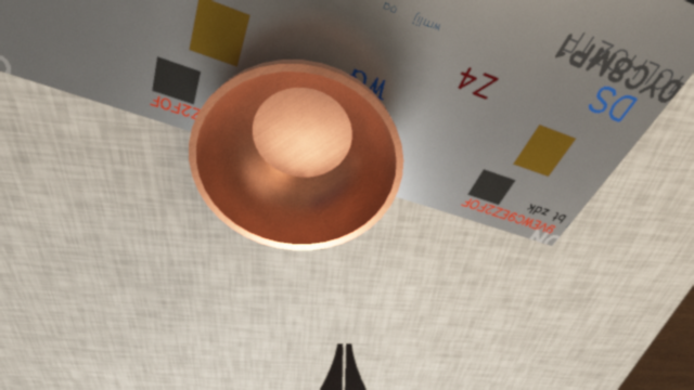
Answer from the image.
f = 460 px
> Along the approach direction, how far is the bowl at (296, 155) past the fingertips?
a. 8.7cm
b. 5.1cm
a. 8.7cm
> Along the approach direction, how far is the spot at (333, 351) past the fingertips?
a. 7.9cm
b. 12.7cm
b. 12.7cm
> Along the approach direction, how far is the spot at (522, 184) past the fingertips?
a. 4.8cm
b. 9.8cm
b. 9.8cm
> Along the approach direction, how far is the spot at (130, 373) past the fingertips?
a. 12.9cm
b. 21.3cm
a. 12.9cm
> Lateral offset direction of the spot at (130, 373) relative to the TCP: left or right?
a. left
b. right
a. left
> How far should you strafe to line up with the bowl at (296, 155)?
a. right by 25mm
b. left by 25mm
b. left by 25mm
